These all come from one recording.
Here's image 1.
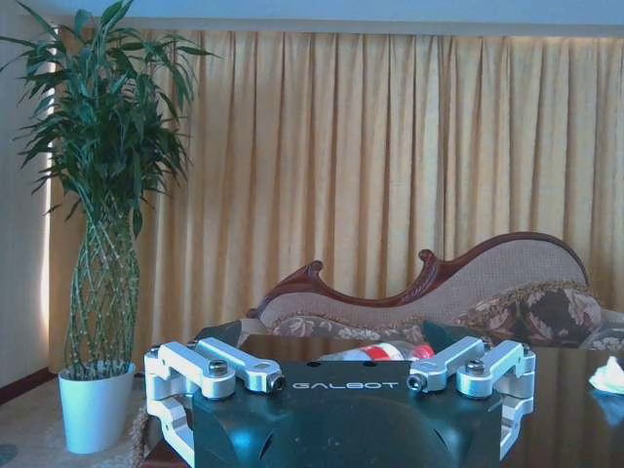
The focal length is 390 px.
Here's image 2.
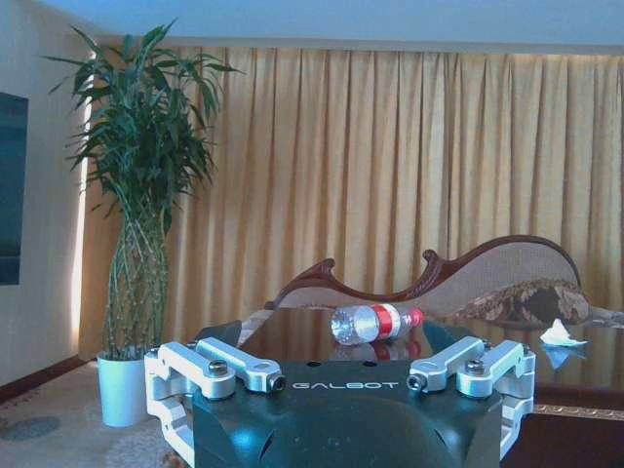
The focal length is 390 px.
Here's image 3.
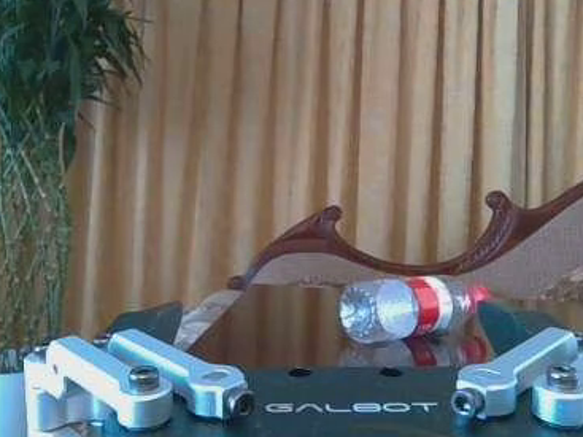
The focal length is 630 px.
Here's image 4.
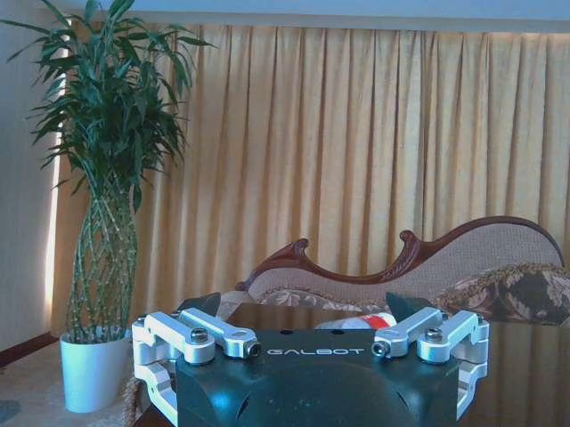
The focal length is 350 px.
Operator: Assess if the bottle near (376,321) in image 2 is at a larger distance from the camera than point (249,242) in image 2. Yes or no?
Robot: No.
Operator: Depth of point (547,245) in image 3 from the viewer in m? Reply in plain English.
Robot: Estimated at 2.02 meters.
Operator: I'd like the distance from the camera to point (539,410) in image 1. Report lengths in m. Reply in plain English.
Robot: 0.46 meters or so.
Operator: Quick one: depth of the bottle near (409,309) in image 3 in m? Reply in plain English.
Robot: About 0.66 meters from the camera.
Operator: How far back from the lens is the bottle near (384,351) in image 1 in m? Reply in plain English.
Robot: Its depth is about 0.49 meters.
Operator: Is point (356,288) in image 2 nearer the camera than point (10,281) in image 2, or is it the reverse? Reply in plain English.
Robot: Point (10,281) in image 2, I think.
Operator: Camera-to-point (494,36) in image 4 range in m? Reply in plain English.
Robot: Around 2.36 meters.
